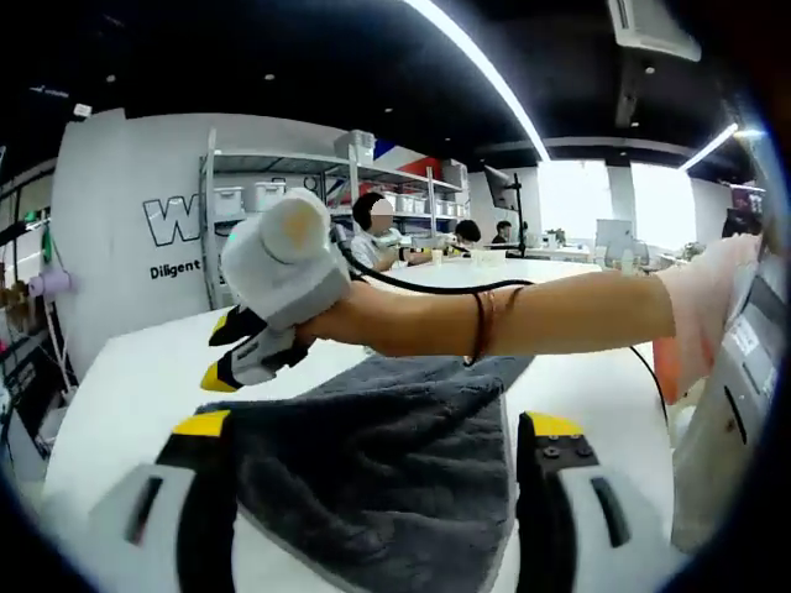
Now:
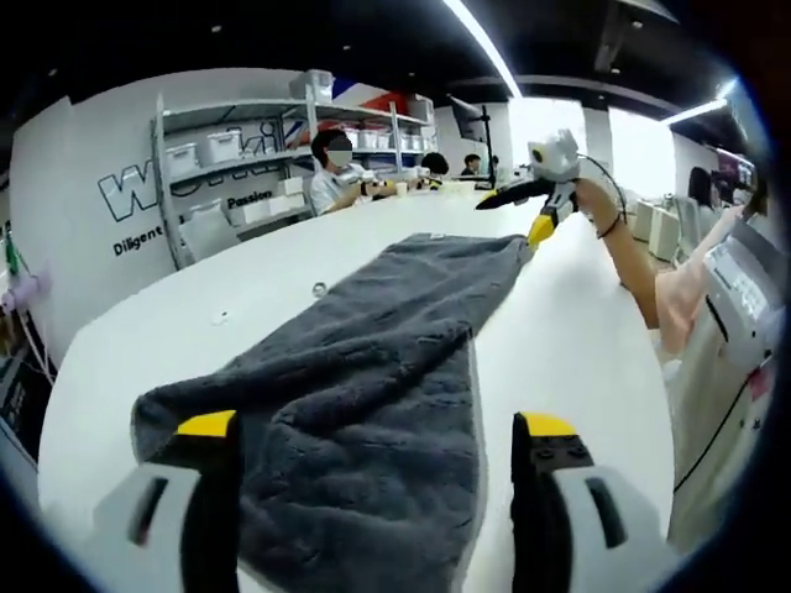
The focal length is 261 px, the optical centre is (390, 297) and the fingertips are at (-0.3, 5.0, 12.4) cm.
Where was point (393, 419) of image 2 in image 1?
[442, 450]
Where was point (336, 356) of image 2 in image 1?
[396, 395]
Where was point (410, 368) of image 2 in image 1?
[455, 410]
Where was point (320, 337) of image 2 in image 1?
[377, 385]
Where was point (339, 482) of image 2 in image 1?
[401, 494]
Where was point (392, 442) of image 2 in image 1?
[442, 466]
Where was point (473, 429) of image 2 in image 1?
[505, 457]
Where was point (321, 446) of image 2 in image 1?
[386, 468]
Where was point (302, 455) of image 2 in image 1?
[370, 474]
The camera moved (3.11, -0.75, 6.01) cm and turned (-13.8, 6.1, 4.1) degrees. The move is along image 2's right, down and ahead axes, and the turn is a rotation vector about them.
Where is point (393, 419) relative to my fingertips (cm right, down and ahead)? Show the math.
Same point in image 1: (442, 450)
Lens distortion: too large to triangulate
Depth by eye ~ 18.1 cm
Right of the camera ~ 0.3 cm
Down from the camera ~ 9.2 cm
Offset = (right, down, depth) - fingertips = (0.3, 9.2, 18.1) - (-0.3, 5.0, 12.4) = (0.6, 4.2, 5.7) cm
Between the fingers? no
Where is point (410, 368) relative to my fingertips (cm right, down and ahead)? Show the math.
Same point in image 1: (455, 410)
Lens distortion: too large to triangulate
Depth by eye ~ 21.3 cm
Right of the camera ~ 1.8 cm
Down from the camera ~ 6.0 cm
Offset = (right, down, depth) - fingertips = (1.8, 6.0, 21.3) - (-0.3, 5.0, 12.4) = (2.1, 1.0, 8.9) cm
Between the fingers? no
